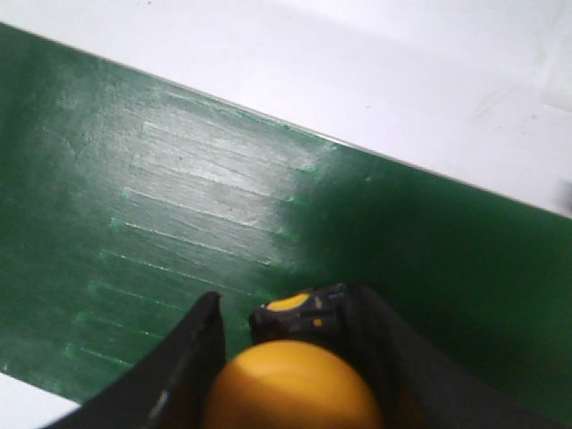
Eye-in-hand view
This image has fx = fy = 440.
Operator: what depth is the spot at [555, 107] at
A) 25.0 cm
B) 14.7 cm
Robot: A) 25.0 cm
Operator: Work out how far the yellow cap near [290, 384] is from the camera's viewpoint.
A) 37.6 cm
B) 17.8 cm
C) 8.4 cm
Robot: C) 8.4 cm
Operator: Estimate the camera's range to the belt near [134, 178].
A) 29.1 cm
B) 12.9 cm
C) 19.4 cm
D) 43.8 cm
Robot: C) 19.4 cm
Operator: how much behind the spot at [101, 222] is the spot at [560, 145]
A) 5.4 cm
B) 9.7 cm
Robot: A) 5.4 cm
